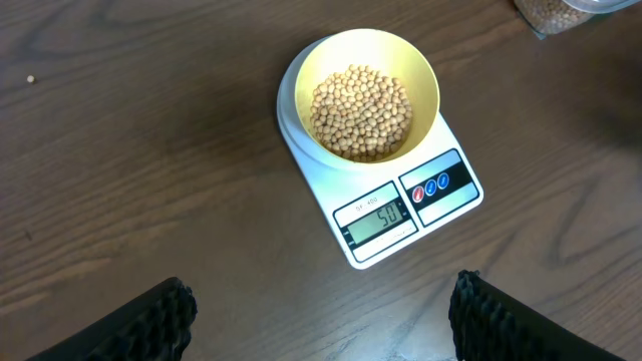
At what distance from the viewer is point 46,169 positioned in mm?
326

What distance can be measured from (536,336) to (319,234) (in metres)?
0.27

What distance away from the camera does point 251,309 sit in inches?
12.14

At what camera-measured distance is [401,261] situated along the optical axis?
32.3cm

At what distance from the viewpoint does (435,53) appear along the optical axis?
37.0 cm

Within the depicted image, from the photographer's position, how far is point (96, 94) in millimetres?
345

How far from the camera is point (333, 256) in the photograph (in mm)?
321

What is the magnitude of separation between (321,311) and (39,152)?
327 mm

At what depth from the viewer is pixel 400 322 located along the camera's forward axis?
1.023 feet

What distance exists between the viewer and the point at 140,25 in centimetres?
36.3

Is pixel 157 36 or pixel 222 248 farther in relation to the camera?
pixel 157 36

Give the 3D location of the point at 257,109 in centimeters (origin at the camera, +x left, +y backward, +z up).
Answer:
(7.1, -34.8, 7.6)

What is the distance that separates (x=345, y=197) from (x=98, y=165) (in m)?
0.25

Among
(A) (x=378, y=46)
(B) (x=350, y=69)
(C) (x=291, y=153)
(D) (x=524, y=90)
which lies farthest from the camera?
(D) (x=524, y=90)

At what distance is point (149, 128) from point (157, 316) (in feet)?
1.02

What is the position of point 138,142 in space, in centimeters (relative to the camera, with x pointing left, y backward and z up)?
(19.1, -33.6, 4.0)

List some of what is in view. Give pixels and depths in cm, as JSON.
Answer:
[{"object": "scale", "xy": [331, 191], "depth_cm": 31.0}, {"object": "bowl", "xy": [426, 85], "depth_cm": 27.9}, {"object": "stray bean", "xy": [32, 77], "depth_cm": 34.4}]

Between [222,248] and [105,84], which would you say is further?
[105,84]
